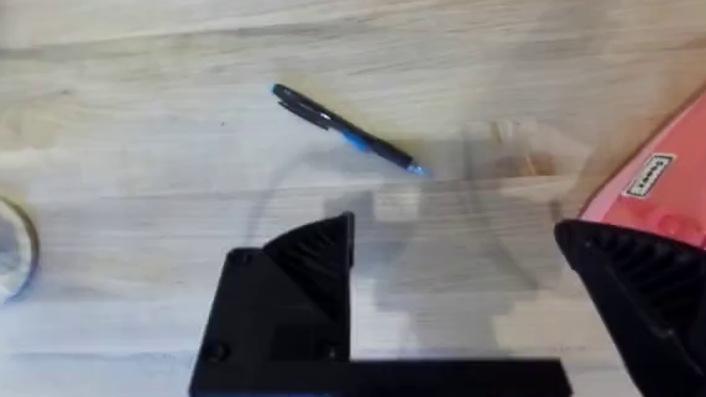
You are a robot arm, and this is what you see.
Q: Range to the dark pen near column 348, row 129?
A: 36.9 cm
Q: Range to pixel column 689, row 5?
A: 34.7 cm
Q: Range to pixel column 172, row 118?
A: 38.8 cm
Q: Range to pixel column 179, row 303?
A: 38.6 cm
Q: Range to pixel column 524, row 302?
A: 36.0 cm
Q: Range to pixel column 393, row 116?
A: 36.9 cm
